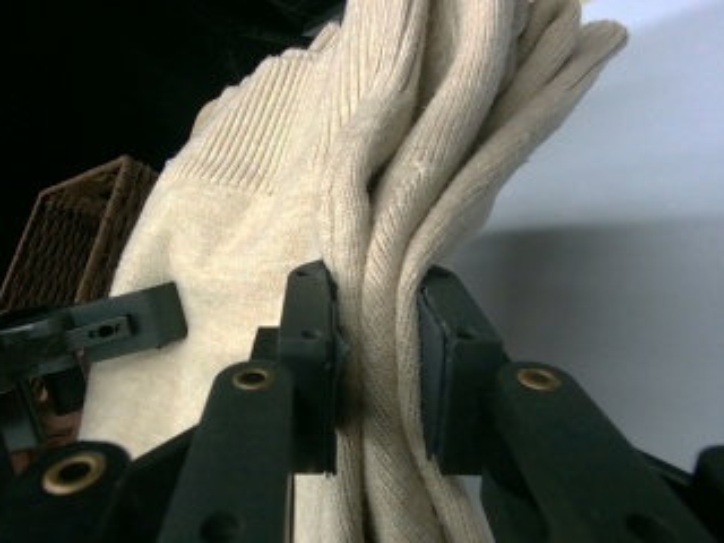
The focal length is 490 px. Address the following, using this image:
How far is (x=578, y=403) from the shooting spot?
66 mm

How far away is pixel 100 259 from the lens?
1.253ft

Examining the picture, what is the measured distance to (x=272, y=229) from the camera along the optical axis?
0.565ft

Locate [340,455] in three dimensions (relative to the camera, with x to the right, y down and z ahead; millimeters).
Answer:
(-4, 33, 88)

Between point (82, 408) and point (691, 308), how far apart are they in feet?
0.878

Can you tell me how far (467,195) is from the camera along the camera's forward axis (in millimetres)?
98

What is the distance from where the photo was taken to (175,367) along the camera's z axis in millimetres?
192

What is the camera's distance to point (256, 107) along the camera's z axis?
0.189 m

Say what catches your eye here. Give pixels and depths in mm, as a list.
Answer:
- sweater (245,247): 180 mm

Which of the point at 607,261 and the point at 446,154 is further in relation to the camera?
the point at 607,261

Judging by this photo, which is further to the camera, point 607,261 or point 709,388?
point 607,261

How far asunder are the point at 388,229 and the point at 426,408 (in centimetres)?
3.4

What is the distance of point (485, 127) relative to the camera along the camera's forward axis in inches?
4.12

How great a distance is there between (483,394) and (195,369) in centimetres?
13.8

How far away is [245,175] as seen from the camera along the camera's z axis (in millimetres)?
186

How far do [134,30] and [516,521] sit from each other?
5.095 ft

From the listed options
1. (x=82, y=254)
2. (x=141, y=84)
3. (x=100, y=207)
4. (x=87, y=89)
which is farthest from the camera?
(x=141, y=84)

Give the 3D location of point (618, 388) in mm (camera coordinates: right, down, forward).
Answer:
(113, 52, 226)
